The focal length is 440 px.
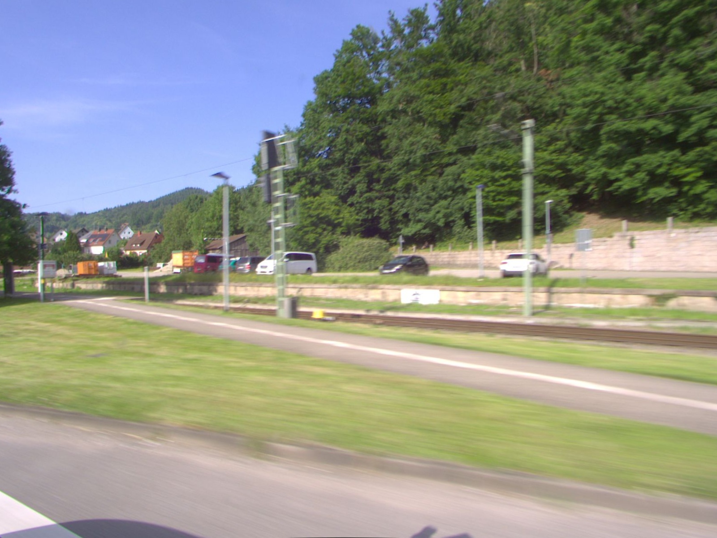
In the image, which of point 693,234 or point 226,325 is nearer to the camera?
point 226,325

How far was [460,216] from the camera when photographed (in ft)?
171

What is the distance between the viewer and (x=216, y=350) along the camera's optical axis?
8.19m

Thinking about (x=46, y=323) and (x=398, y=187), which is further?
(x=398, y=187)

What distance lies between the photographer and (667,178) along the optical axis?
36.1m

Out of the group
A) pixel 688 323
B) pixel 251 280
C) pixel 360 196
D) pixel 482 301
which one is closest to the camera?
pixel 688 323

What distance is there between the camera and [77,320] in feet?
44.8

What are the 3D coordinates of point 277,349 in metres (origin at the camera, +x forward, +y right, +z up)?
(8.41, -1.58, -1.49)

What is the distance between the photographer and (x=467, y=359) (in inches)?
295

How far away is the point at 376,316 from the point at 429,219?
3564cm

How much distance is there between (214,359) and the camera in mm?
7343

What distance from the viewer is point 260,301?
26141mm

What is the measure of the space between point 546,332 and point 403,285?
1031 cm

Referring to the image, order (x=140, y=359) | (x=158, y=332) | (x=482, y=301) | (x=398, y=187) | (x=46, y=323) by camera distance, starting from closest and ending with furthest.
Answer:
1. (x=140, y=359)
2. (x=158, y=332)
3. (x=46, y=323)
4. (x=482, y=301)
5. (x=398, y=187)

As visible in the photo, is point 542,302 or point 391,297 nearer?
point 542,302

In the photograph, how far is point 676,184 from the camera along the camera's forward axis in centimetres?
3955

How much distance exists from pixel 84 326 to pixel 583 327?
53.6ft

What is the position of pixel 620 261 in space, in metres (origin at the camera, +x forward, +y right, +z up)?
(36.22, 20.98, 0.60)

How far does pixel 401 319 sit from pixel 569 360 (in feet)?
33.9

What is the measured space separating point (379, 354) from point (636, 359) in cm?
476

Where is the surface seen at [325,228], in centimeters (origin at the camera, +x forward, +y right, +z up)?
(5052, -388, 449)

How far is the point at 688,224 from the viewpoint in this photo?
3635cm

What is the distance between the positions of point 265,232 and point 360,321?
3120cm
